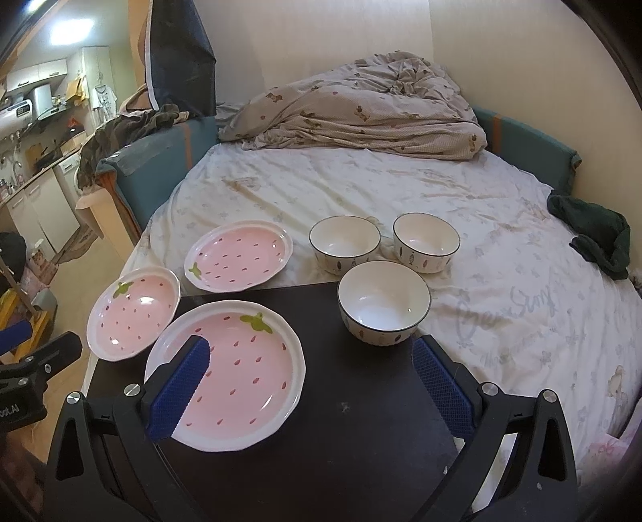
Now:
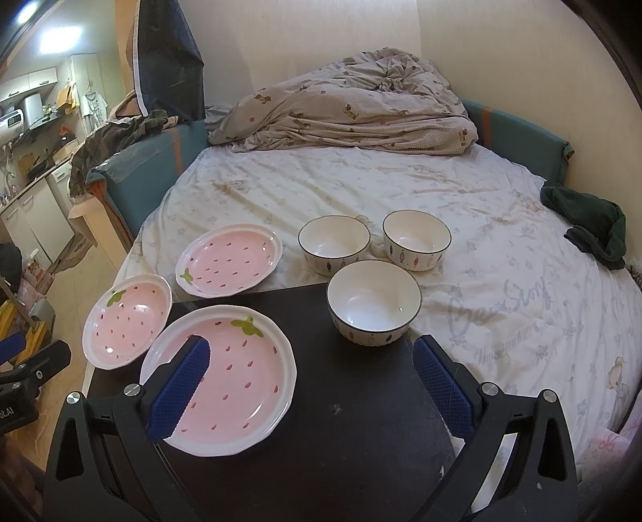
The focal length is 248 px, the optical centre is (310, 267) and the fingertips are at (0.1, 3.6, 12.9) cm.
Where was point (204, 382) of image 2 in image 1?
[210, 376]
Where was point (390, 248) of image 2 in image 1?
[400, 250]
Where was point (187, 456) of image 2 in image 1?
[193, 451]
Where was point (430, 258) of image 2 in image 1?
[439, 261]
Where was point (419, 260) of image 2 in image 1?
[428, 262]
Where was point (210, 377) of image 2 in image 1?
[217, 372]
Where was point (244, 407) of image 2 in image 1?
[251, 402]
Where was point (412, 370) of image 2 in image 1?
[413, 370]
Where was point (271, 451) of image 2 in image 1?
[279, 446]
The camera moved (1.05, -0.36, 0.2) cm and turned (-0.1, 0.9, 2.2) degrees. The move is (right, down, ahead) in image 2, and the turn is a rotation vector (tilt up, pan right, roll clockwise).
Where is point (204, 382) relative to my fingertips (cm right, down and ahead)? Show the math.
Match in image 1: (210, 376)
Lens distortion: too large to triangulate
Depth by eye ~ 26.0 cm
Right of the camera ~ -13.1 cm
Down from the camera ~ 14.0 cm
From the fingertips = (right, down, depth) - fingertips = (-13.1, 14.0, 26.0) - (0.1, 3.6, 12.9) = (-13.2, 10.4, 13.1) cm
Between the fingers? no
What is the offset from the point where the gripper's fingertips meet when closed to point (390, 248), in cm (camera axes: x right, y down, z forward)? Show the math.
Match in image 1: (400, 250)
Lens distortion: small
With the camera's turn undone = (400, 250) rotated by (0.1, -0.9, -2.2) degrees = (395, 246)
Disparity in x = 395 - 390 = 5 px, too small to triangulate
Depth by eye ~ 36.0 cm
Right of the camera ~ 12.0 cm
Down from the camera ~ -2.8 cm
From the fingertips = (right, down, depth) - fingertips = (12.0, -2.8, 36.0) - (0.1, 3.6, 12.9) = (11.9, -6.4, 23.1) cm
Between the fingers? no
